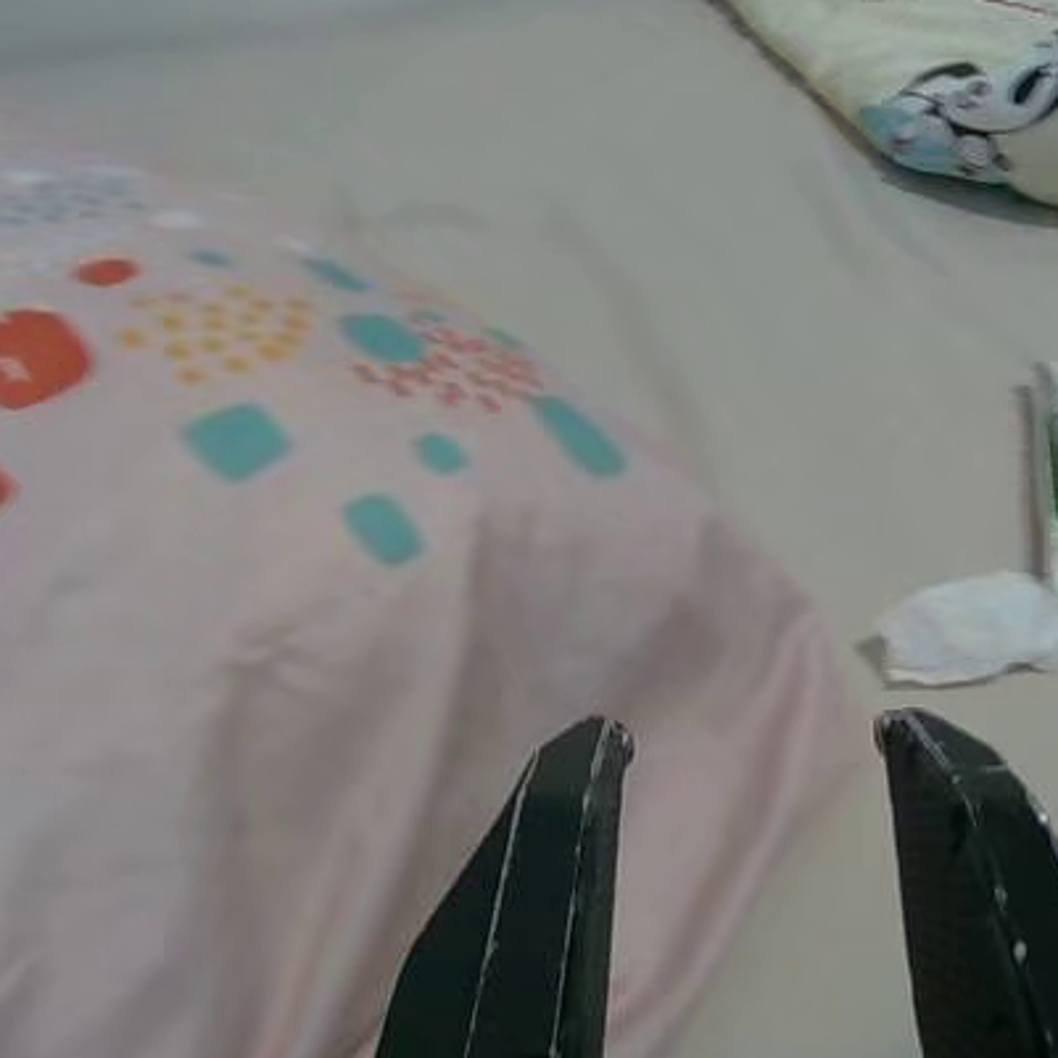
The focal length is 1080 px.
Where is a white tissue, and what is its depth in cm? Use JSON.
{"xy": [961, 631], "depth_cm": 45.5}
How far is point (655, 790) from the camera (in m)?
0.390
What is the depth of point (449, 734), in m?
0.314
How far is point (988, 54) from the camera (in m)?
0.690
